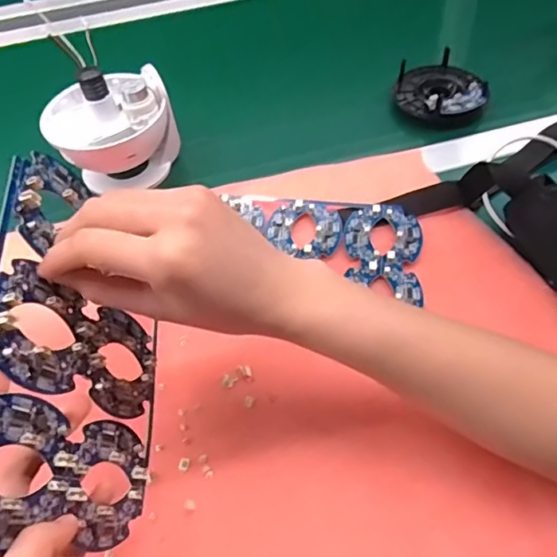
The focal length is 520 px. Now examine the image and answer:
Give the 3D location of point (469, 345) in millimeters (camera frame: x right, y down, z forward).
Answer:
(108, 38, 294)

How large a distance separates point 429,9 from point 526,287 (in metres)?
0.793

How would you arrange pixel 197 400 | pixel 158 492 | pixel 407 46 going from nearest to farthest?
1. pixel 158 492
2. pixel 197 400
3. pixel 407 46

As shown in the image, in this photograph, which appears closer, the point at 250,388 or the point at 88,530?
the point at 88,530

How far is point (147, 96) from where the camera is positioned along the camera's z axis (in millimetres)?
491

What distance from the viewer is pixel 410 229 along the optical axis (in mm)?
457

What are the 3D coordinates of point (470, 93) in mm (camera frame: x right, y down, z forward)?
(206, -198, 555)

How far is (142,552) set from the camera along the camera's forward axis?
32.3 centimetres

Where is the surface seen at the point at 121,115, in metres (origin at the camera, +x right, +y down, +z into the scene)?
(-0.151, -0.157, 0.498)

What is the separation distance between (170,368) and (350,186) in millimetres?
250

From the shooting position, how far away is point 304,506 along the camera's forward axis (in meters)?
0.335

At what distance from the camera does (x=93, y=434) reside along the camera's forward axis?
0.287 metres

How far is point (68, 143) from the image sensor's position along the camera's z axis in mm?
480

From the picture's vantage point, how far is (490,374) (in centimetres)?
28.8

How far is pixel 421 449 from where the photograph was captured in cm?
33.9

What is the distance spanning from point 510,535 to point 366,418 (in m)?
0.108

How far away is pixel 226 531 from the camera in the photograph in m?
0.331

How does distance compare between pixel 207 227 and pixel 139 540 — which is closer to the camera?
pixel 207 227

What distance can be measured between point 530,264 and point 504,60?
584 millimetres

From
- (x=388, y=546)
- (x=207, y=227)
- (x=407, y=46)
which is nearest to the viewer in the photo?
(x=207, y=227)

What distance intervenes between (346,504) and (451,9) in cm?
93.2

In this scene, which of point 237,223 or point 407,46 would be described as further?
point 407,46

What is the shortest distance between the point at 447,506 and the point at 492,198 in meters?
0.264
